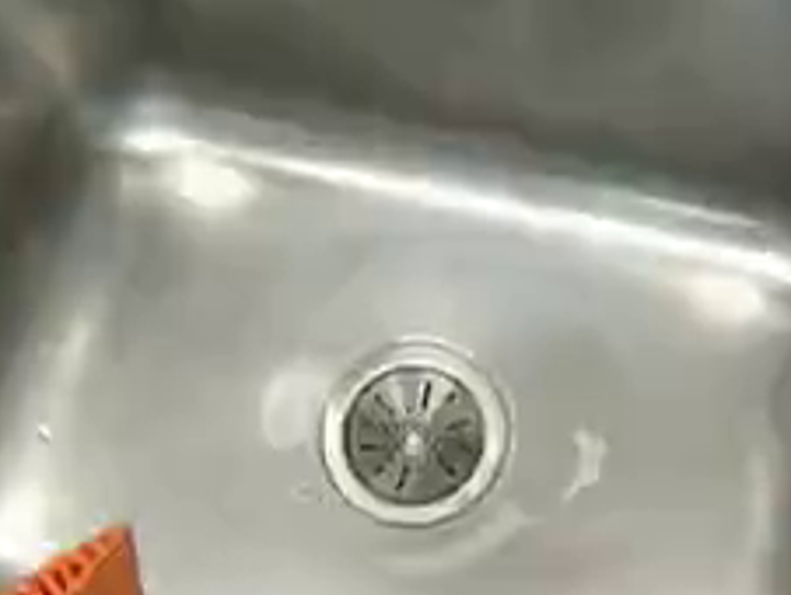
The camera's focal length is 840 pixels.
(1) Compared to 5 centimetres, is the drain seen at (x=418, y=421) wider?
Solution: Yes.
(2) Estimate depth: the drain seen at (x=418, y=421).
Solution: 19.8 inches.
